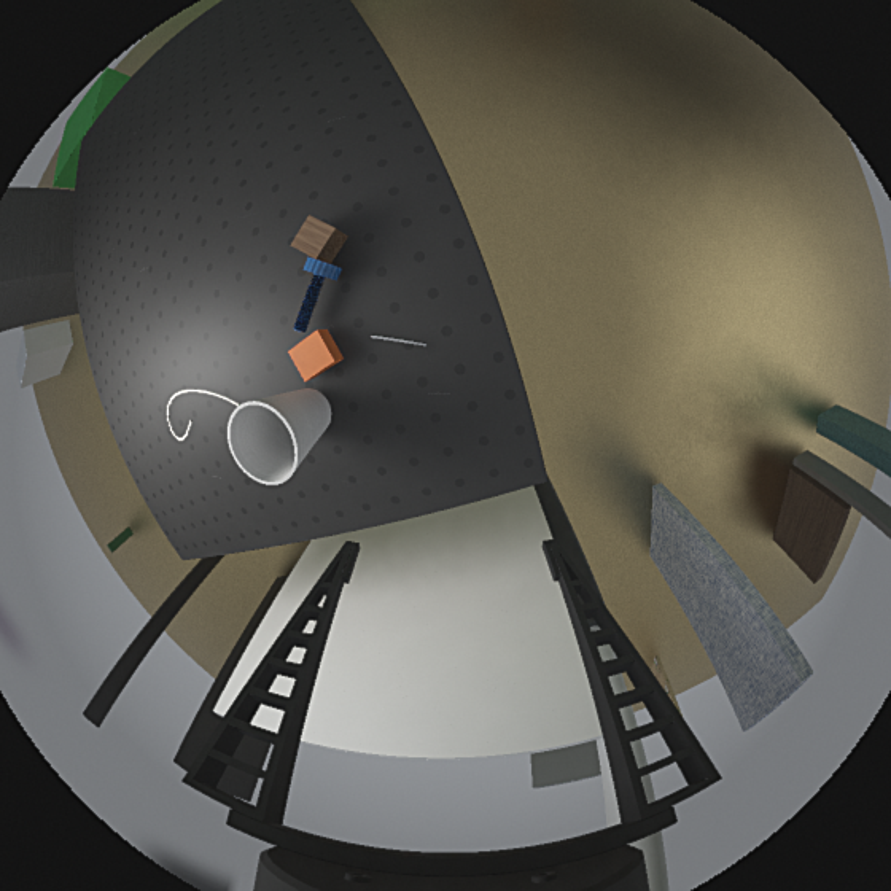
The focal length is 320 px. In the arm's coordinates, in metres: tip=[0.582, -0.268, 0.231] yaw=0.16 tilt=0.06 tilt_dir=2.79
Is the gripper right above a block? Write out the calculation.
Block: pixel (315, 354)
Where the gripper would land: (460, 412)
Offset right in the image ≈ -0.148 m
Offset up in the image ≈ 0.074 m
Image right, in the arm's axes = (cos(yaw), sin(yaw)) = (cos(0.16), sin(0.16)) = (0.987, 0.159)
Image up, in the arm's axes = (-sin(yaw), cos(yaw)) = (-0.159, 0.987)
Move = offset right × image right + offset up × image up = -0.148 × (0.987, 0.159) + 0.074 × (-0.159, 0.987) = (-0.158, 0.050) m
Target = tip + move = (0.582, -0.268) + (-0.158, 0.050) = (0.424, -0.218) m
Length of the move = √((-0.158)² + 0.050²) = 0.166 m
Lined up (within 0.02 m)? 0.166 ≥ 0.02, so no
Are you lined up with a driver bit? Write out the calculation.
Driver bit: pixel (398, 339)
Where the gripper would land: (460, 412)
Offset right in the image ≈ -0.063 m
Offset up in the image ≈ 0.081 m
Image right, in the arm's axes = (cos(yaw), sin(yaw)) = (cos(0.16), sin(0.16)) = (0.987, 0.159)
Image up, in the arm's axes = (-sin(yaw), cos(yaw)) = (-0.159, 0.987)
Move = offset right × image right + offset up × image up = -0.063 × (0.987, 0.159) + 0.081 × (-0.159, 0.987) = (-0.075, 0.070) m
Target = tip + move = (0.582, -0.268) + (-0.075, 0.070) = (0.507, -0.198) m
Length of the move = √((-0.075)² + 0.070²) = 0.103 m
Lined up (within 0.02 m)? 0.103 ≥ 0.02, so no
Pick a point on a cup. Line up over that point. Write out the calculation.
Cup: pixel (271, 438)
Where the gripper would land: (460, 412)
Offset right in the image ≈ -0.205 m
Offset up in the image ≈ -0.011 m
Image right, in the arm's axes = (cos(yaw), sin(yaw)) = (cos(0.16), sin(0.16)) = (0.987, 0.159)
Image up, in the arm's axes = (-sin(yaw), cos(yaw)) = (-0.159, 0.987)
Move = offset right × image right + offset up × image up = -0.205 × (0.987, 0.159) + (-0.011) × (-0.159, 0.987) = (-0.201, -0.043) m
Target = tip + move = (0.582, -0.268) + (-0.201, -0.043) = (0.381, -0.311) m
Length of the move = √((-0.201)² + (-0.043)²) = 0.206 m
Already lined up (within 0.02 m)? 0.206 ≥ 0.02, so no
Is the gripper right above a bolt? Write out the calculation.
Bolt: pixel (312, 293)
Where the gripper would land: (460, 412)
Offset right in the image ≈ -0.148 m
Offset up in the image ≈ 0.137 m
Image right, in the arm's axes = (cos(yaw), sin(yaw)) = (cos(0.16), sin(0.16)) = (0.987, 0.159)
Image up, in the arm's axes = (-sin(yaw), cos(yaw)) = (-0.159, 0.987)
Move = offset right × image right + offset up × image up = -0.148 × (0.987, 0.159) + 0.137 × (-0.159, 0.987) = (-0.168, 0.112) m
Target = tip + move = (0.582, -0.268) + (-0.168, 0.112) = (0.414, -0.156) m
Length of the move = √((-0.168)² + 0.112²) = 0.202 m
Lined up (within 0.02 m)? 0.202 ≥ 0.02, so no
